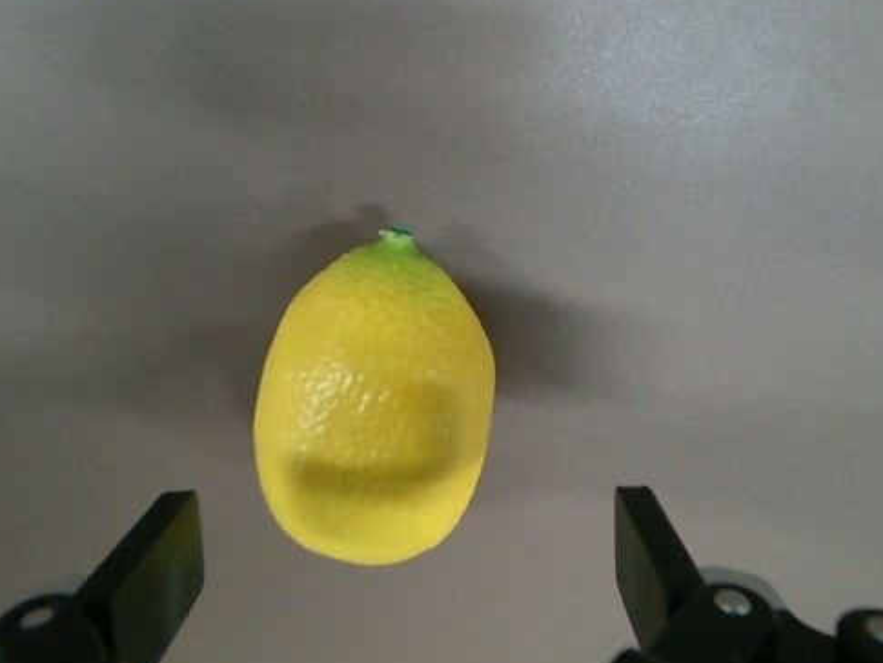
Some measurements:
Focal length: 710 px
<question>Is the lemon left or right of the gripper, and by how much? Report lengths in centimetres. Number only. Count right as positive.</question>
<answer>-0.9</answer>
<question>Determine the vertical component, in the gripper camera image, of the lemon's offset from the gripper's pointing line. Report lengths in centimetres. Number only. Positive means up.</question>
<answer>1.8</answer>
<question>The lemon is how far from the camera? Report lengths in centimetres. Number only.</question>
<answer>16.5</answer>
